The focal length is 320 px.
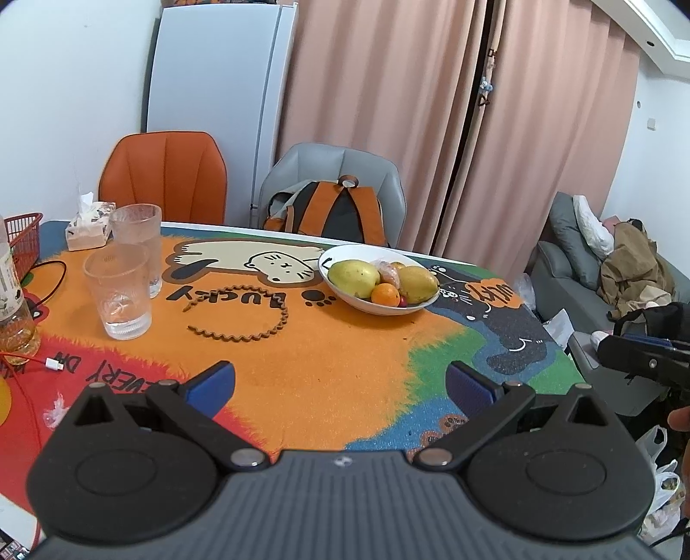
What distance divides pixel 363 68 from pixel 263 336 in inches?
60.58

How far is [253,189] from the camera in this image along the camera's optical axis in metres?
1.20

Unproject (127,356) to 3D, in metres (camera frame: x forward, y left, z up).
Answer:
(0.314, 0.254, -0.084)

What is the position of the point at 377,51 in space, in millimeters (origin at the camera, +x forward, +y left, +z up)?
(1312, -183, 1206)

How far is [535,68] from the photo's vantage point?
130.9 centimetres

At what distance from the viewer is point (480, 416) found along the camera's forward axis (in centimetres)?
7.4

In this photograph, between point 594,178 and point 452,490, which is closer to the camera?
point 452,490

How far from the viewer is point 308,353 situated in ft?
1.28

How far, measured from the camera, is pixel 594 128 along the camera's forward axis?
153.1 cm

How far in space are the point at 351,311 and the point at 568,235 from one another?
2.08m

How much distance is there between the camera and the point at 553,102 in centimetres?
142.8

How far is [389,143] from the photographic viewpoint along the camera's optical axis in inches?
62.29

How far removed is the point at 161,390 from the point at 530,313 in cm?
68.3

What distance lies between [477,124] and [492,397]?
1.84 m

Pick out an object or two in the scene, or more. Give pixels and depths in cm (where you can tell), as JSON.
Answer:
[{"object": "white bowl", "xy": [345, 297], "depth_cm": 46.2}, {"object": "tissue pack", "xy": [89, 228], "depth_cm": 46.8}, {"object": "brown zigzag ring", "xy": [246, 315]}, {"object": "orange chair", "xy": [168, 177], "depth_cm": 99.8}, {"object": "red cable", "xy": [26, 357]}, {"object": "backpack", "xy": [332, 211], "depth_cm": 92.9}]

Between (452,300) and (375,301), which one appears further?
(452,300)

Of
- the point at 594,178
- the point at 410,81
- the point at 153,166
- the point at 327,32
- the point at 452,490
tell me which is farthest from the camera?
the point at 594,178

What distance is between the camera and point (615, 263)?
1.54 meters
